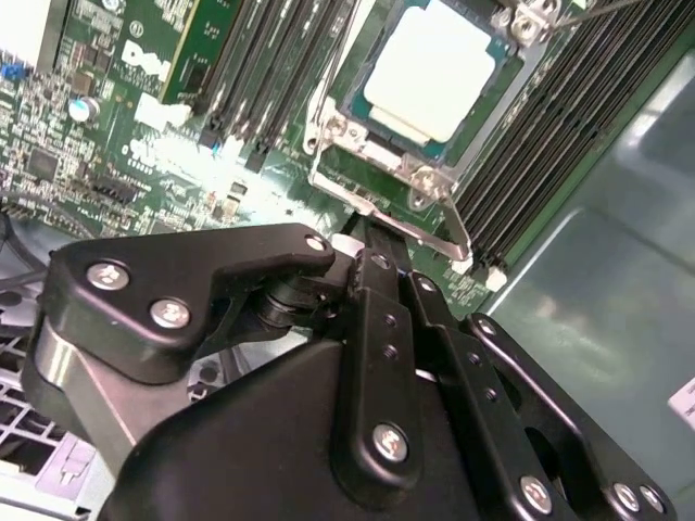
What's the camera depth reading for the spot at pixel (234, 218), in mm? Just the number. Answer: 206
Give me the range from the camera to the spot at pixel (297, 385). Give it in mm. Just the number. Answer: 73
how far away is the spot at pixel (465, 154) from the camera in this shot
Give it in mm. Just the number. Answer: 192
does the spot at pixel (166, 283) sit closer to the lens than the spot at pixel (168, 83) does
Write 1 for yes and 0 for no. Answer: 1
